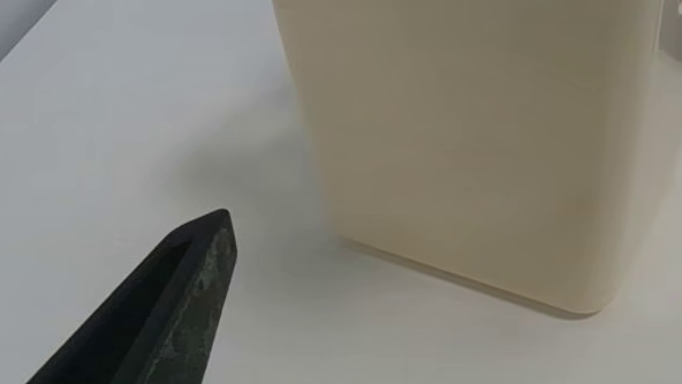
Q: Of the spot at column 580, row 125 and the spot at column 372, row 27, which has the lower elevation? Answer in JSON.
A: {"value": "spot at column 580, row 125"}
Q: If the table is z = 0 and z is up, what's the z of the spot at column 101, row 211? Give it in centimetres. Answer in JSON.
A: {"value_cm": 0.0}
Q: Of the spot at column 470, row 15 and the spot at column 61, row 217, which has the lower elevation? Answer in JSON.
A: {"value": "spot at column 61, row 217"}
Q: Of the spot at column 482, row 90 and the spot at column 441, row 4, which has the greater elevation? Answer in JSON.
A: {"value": "spot at column 441, row 4"}
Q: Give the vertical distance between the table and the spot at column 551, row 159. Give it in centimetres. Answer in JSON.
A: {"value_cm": 5.5}
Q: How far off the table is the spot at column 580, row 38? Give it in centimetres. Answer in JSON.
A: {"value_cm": 9.6}
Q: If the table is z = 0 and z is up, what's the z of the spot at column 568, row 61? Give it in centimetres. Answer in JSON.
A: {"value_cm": 8.9}
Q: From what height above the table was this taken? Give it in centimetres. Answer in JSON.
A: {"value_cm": 18.6}
